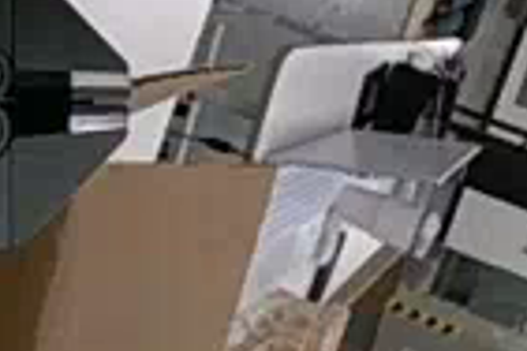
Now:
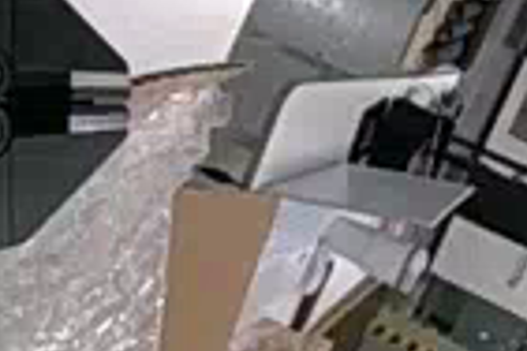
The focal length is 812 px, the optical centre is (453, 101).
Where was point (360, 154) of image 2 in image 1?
[364, 120]
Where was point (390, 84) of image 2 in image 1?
[390, 48]
